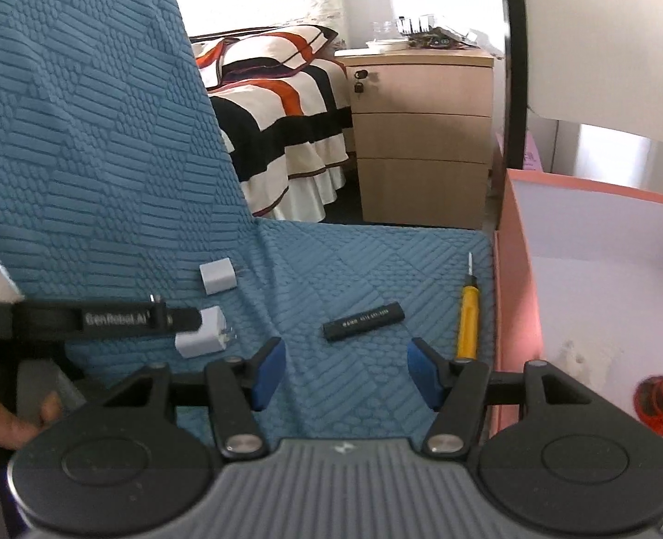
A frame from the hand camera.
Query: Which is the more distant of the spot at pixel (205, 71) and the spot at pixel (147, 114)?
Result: The spot at pixel (205, 71).
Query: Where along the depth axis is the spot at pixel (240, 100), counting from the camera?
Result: 62.6cm.
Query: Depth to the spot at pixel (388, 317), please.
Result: 34.4cm.
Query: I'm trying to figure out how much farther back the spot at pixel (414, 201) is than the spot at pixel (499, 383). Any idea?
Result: 97.5cm.
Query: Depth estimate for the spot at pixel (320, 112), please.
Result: 86.0cm.
